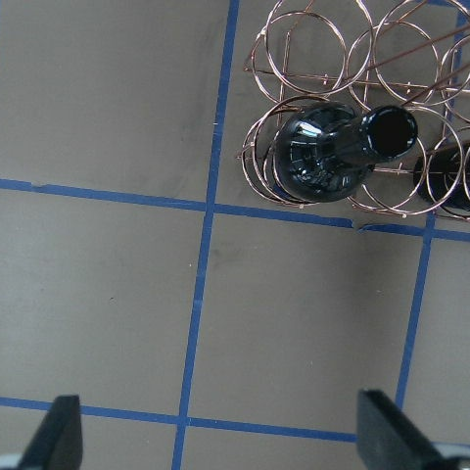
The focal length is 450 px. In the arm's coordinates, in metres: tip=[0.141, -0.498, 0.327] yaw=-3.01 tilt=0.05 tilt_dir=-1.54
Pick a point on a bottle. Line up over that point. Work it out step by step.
Bottle: at (329, 147)
Spot straight below the gripper: (193, 275)
Offset right in the image ≈ 0.082 m
Offset up in the image ≈ 0.107 m
Image right, in the arm's axes = (cos(yaw), sin(yaw)) = (cos(-3.01), sin(-3.01)) = (-0.991, -0.131)
Image up, in the arm's axes = (-sin(yaw), cos(yaw)) = (0.131, -0.991)
Move = offset right × image right + offset up × image up = 0.082 × (-0.991, -0.131) + 0.107 × (0.131, -0.991) = (-0.067, -0.117) m
Target = tip + move = (0.141, -0.498) + (-0.067, -0.117) = (0.074, -0.615) m
Length of the move = √((-0.067)² + (-0.117)²) = 0.135 m
Lined up to begin with (within 0.02 m)? 0.135 ≥ 0.02, so no
